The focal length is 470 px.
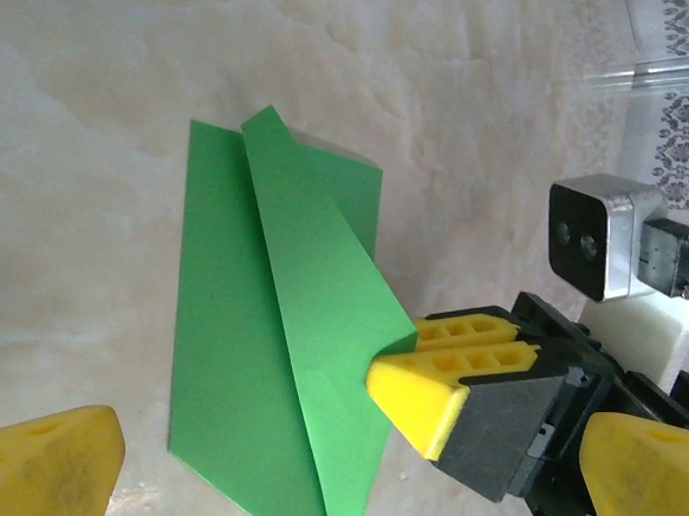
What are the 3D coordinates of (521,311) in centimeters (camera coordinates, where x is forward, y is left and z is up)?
(22.2, -8.5, -2.6)

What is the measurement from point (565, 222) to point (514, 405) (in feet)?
0.254

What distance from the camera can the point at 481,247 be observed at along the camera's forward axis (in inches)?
12.27

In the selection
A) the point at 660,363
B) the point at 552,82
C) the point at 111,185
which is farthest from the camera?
the point at 552,82

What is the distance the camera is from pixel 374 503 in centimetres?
24.4

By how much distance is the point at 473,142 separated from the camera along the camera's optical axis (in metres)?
0.283

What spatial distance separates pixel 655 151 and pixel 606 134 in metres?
0.201

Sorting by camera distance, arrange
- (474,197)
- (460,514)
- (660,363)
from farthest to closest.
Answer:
(460,514)
(474,197)
(660,363)

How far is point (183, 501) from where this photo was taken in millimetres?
150

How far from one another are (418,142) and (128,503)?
0.193 m

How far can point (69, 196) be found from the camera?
0.372 feet

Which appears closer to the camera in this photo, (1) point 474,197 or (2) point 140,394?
(2) point 140,394

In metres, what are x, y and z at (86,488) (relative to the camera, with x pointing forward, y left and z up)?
(0.083, 0.047, -0.042)

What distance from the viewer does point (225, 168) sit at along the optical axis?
147 millimetres

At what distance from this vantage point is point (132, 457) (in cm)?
13.4

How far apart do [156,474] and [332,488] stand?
81mm

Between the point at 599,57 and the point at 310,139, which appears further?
the point at 599,57

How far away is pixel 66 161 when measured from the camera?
0.112 metres

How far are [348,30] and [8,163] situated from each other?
131 millimetres

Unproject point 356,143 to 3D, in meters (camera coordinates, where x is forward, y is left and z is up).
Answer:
(0.196, -0.005, 0.048)

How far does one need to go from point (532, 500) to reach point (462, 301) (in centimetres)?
13.6

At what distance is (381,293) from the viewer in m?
0.170
